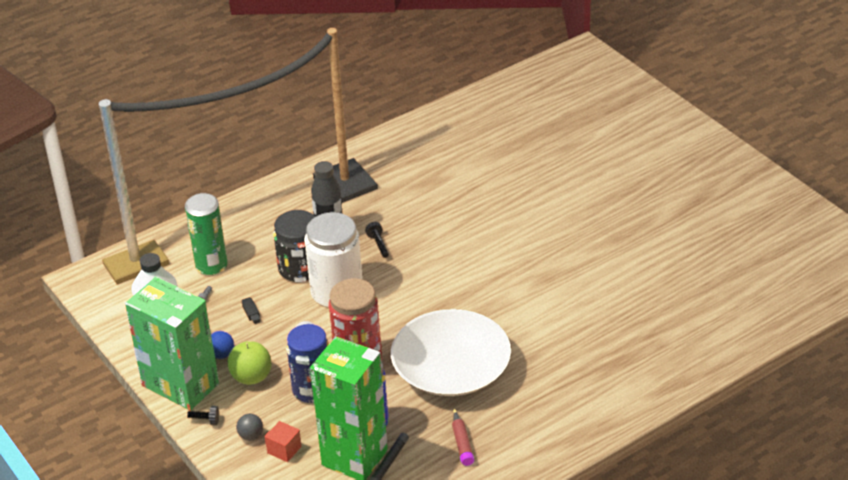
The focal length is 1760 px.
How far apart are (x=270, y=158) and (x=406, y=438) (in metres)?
1.690

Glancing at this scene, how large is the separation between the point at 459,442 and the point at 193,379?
1.322 feet

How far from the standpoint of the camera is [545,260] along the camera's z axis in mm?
2825

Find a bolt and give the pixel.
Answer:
[206, 415]

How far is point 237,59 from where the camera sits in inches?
174.35

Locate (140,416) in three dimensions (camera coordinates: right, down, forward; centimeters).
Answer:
(-56.4, 35.1, 350.5)

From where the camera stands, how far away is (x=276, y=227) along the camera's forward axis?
2.762 m

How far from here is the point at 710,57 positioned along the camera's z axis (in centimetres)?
435.5

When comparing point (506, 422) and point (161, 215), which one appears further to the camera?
point (161, 215)

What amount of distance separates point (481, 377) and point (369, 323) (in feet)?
0.627

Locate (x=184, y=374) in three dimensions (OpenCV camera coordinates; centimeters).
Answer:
(-34.7, 19.5, 255.4)

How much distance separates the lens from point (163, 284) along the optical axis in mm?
2559

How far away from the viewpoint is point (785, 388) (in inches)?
137.56

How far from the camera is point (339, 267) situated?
2.700 m

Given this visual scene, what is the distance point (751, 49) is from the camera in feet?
14.351

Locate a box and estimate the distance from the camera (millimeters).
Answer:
(172,343), 2520 millimeters

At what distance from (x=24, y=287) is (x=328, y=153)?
105.7cm

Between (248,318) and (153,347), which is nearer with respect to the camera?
(153,347)

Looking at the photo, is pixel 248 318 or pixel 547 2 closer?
pixel 248 318
